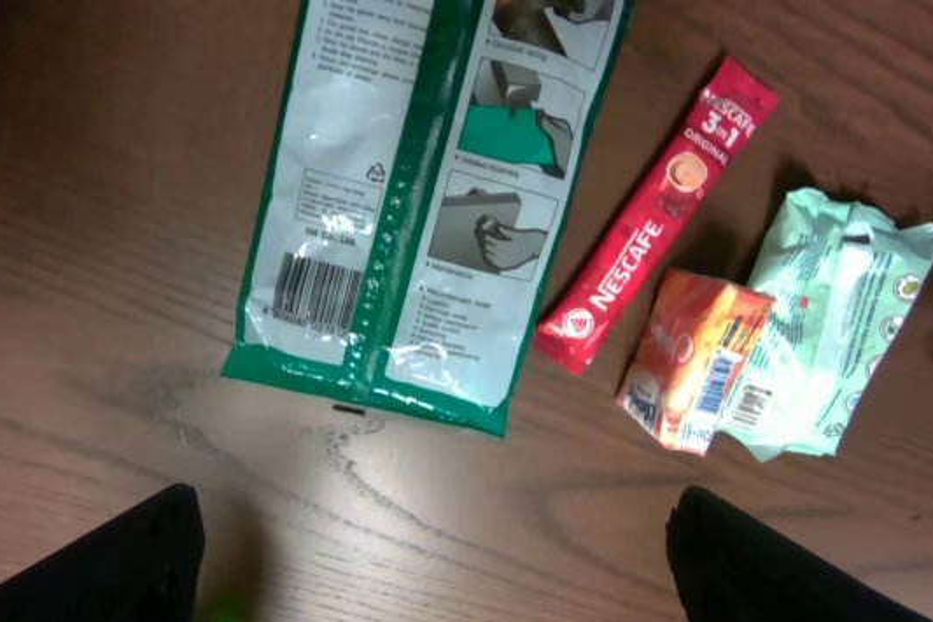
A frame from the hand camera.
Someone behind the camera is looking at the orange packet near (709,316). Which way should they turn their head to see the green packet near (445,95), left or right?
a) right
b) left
b) left
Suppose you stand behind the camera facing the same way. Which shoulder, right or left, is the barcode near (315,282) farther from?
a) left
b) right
b) right
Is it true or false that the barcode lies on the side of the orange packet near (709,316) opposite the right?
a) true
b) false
a) true
